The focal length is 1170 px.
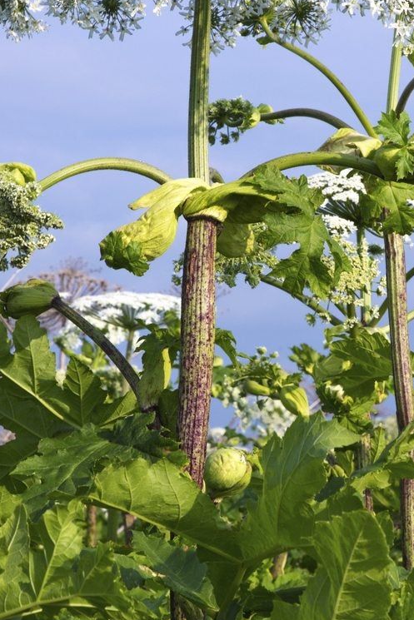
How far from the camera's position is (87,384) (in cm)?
206

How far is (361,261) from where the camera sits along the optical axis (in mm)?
3830

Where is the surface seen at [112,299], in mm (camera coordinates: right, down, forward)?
(-429, -48, 5384)

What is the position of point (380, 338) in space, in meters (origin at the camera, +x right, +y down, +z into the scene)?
(0.47, 0.08, 3.15)

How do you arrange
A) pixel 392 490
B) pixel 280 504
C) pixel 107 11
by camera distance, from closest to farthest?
pixel 280 504 → pixel 107 11 → pixel 392 490

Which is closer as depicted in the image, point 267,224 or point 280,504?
point 280,504

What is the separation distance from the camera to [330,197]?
3908 millimetres

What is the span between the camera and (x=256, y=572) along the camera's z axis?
8.93ft

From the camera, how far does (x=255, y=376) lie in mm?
4215

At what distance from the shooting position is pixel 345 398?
3.54 metres

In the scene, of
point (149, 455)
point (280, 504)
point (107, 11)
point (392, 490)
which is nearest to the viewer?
point (280, 504)

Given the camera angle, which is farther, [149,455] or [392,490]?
[392,490]

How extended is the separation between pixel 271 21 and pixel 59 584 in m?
1.97

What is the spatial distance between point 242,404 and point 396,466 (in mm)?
4957

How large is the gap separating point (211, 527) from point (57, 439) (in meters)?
0.46

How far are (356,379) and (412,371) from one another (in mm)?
215

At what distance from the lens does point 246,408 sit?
22.1 ft

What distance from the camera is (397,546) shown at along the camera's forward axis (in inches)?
150

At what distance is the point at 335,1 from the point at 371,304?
4.29ft

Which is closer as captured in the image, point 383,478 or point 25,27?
point 383,478

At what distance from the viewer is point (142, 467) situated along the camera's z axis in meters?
1.42

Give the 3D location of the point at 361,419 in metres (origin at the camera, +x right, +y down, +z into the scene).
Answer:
(0.44, 0.31, 3.32)
